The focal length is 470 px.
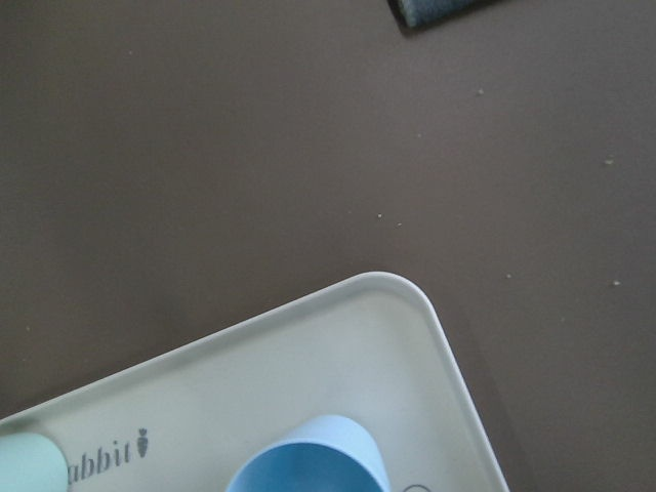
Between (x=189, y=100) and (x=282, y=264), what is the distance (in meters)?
0.125

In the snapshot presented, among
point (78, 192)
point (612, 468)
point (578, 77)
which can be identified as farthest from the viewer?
point (78, 192)

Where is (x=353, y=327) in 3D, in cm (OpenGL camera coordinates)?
(1.4, -4.9, -27.9)

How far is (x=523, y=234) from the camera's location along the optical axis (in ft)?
0.899

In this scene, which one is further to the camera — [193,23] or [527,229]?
[193,23]

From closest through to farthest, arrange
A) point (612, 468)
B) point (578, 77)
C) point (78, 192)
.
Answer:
point (612, 468) < point (578, 77) < point (78, 192)

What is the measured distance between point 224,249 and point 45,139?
5.87 inches

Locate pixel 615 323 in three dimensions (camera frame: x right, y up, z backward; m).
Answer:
(0.159, -0.044, -0.263)

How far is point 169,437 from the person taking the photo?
11.30 inches

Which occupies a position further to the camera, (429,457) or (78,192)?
(78,192)

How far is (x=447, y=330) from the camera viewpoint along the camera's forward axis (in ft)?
0.898

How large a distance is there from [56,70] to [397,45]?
0.759ft

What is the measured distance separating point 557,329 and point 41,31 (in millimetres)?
389

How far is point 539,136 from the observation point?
279 millimetres

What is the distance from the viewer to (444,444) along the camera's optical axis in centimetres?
26.6

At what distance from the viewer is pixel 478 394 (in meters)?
0.268

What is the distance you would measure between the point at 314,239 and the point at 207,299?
0.076 m

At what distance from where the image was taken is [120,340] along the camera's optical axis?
0.299m

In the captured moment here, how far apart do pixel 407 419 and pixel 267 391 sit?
0.273 ft

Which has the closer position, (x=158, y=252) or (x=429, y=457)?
(x=429, y=457)

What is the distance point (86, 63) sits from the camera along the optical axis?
0.322m

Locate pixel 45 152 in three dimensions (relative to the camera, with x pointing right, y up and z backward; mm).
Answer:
(-191, 62, -319)

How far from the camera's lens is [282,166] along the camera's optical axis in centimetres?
29.7
